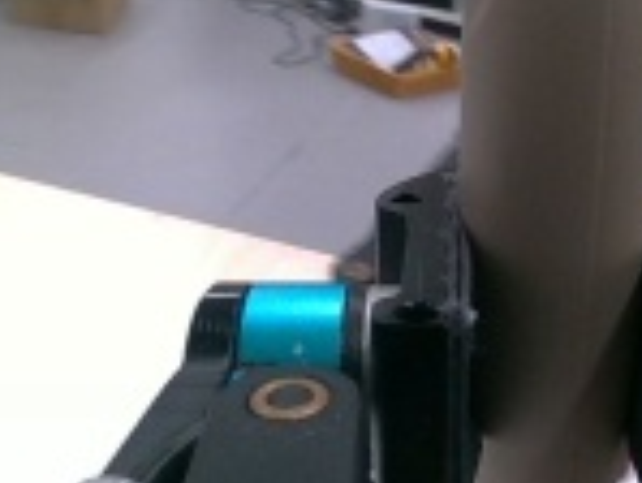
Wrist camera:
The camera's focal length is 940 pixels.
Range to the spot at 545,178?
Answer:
3.3 inches
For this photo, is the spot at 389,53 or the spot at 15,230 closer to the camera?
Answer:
the spot at 15,230
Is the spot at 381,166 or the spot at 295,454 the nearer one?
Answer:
the spot at 295,454
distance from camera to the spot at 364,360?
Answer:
3.2 inches
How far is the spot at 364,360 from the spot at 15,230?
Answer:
22.8 inches
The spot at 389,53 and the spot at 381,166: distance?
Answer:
25.1 inches
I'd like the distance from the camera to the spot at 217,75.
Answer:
112.1 inches
